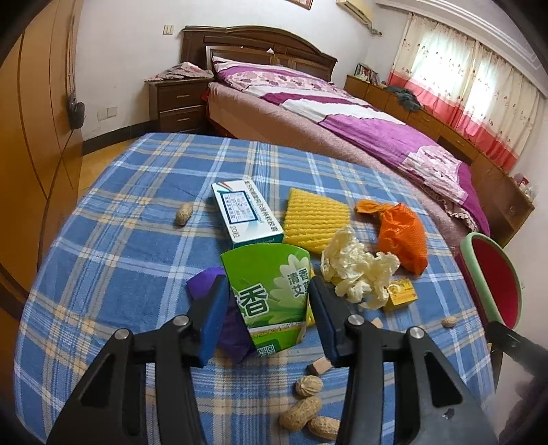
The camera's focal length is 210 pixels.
Query: If the green snack packet at pixel column 269, row 277 tows the white tissue behind it, which way is the pair heading in the image, right or left?
Result: left
Query: Should I tell a person facing the camera to turn to their left from the white tissue to find the green snack packet at pixel column 269, row 277?
Result: no
